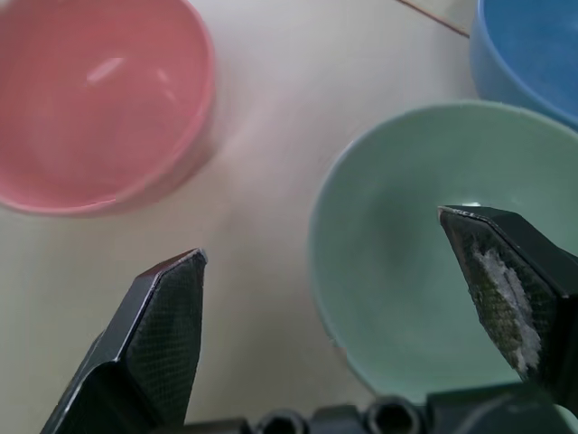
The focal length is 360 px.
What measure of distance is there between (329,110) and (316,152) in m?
0.027

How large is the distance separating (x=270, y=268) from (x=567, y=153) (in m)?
0.135

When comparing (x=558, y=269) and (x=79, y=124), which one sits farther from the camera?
(x=79, y=124)

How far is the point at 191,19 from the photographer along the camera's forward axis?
7.23 inches

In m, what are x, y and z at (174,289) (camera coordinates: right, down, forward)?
(-0.025, 0.017, 0.083)

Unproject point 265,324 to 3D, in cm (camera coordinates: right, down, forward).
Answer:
(-0.9, 5.0, 16.7)

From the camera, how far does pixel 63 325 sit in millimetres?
176

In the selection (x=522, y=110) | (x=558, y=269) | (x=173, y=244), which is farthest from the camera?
(x=173, y=244)

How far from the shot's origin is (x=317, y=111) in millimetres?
204

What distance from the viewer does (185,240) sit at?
18.3 centimetres

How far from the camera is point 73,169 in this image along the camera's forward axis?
0.643ft

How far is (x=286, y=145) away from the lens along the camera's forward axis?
0.654 ft

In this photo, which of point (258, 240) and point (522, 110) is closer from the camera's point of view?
point (522, 110)

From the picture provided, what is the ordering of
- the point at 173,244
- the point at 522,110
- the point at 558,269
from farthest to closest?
the point at 173,244, the point at 522,110, the point at 558,269

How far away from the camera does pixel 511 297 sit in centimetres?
7.2

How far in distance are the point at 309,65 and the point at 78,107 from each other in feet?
0.455

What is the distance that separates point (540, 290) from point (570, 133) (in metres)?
0.107

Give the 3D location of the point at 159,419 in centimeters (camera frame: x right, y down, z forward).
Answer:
(-2.4, 3.9, 6.7)

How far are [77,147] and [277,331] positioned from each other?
152 mm

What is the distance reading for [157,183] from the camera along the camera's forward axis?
0.169 metres

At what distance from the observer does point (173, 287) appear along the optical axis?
0.082 meters
